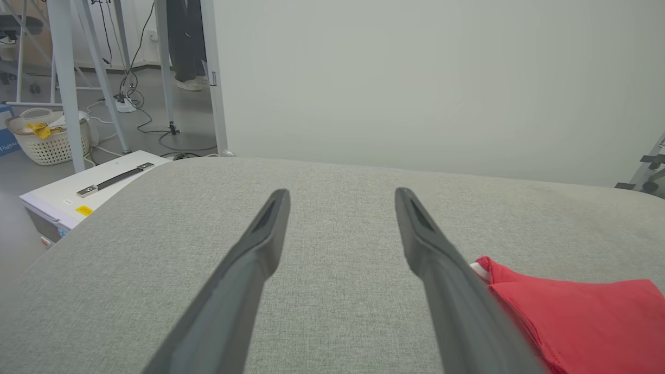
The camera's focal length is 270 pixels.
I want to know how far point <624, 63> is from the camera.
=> Looks like 20.8 inches.
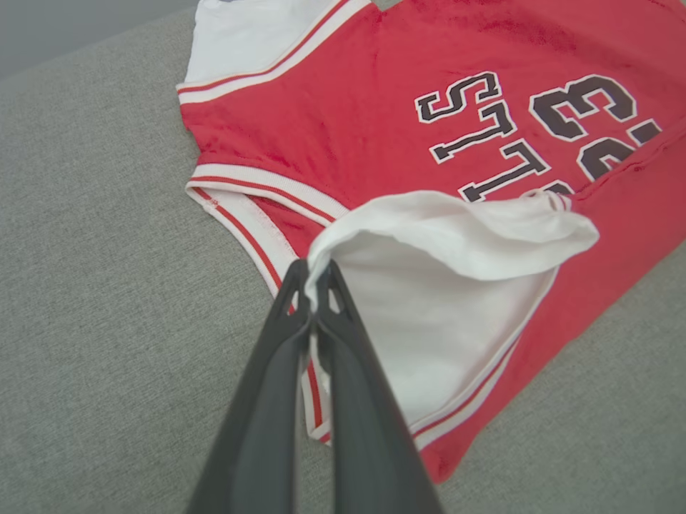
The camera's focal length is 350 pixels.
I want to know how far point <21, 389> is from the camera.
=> Looks like 5.9 inches.
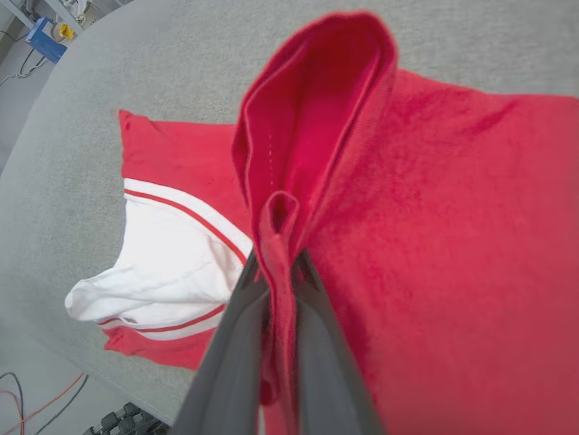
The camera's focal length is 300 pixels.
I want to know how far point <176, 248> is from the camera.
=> Looks like 7.1 inches.
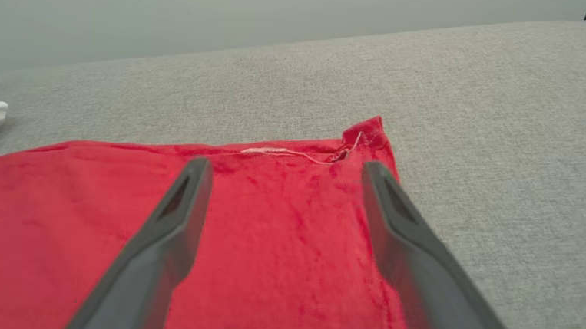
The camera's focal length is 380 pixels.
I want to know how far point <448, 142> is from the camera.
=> Looks like 8.6 inches.
